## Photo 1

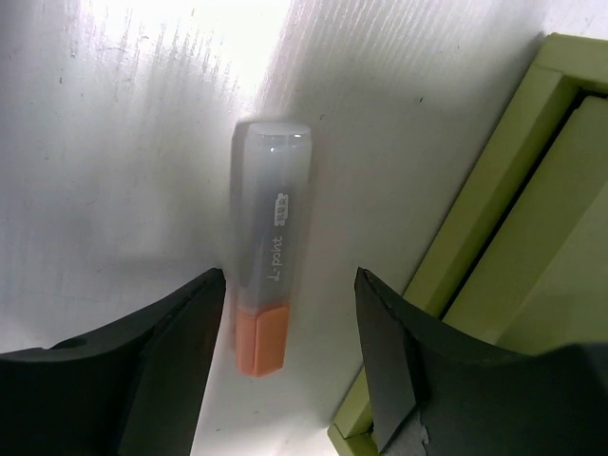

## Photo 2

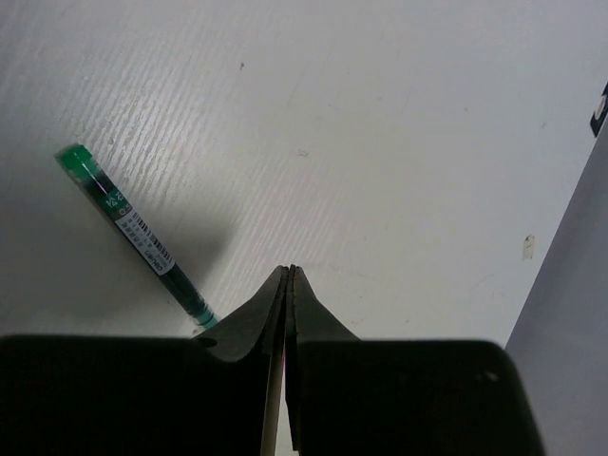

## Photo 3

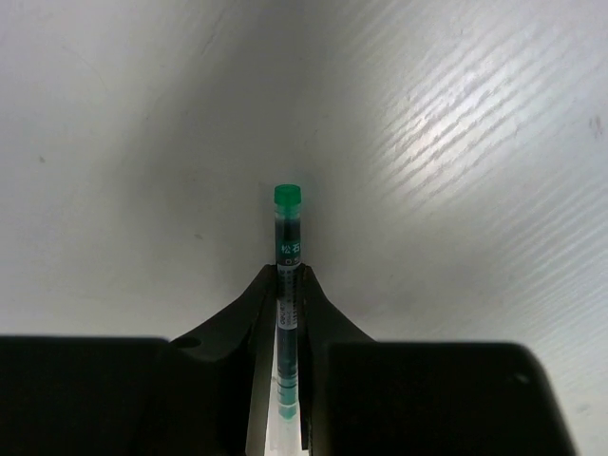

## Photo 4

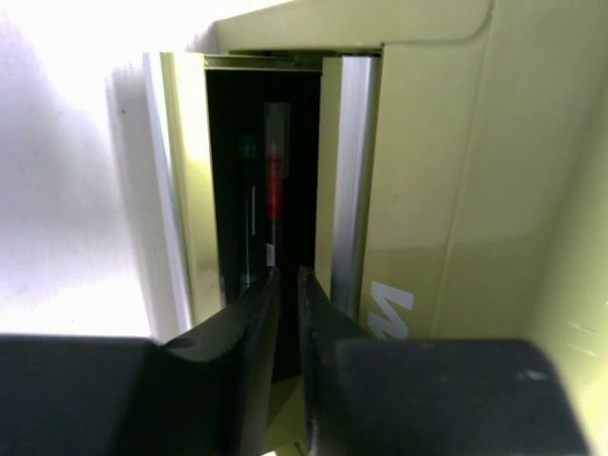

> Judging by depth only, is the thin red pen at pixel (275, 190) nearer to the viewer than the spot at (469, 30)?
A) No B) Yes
A
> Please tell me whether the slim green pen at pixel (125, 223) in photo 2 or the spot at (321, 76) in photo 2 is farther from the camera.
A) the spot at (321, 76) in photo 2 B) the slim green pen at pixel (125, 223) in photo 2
A
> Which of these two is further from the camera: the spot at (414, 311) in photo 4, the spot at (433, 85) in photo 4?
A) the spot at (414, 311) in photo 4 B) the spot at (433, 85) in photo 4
A
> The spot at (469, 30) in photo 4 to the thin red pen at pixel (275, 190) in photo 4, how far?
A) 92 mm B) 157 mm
B
